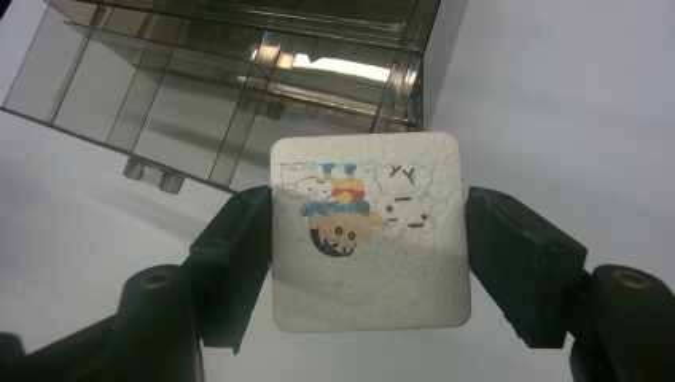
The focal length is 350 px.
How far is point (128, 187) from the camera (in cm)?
28.7
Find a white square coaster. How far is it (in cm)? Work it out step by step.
Pixel: (371, 261)
Edges: (365, 136), (372, 328)
Size in pixels = √((372 - 365)² + (328 - 136)²) = 192 px
Actual size ≈ 4.7 cm
Depth = focal length · actual size / size in pixels = 350 · 4.7 / 192 = 8.6 cm
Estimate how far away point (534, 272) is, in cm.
6.5
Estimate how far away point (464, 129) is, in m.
0.23
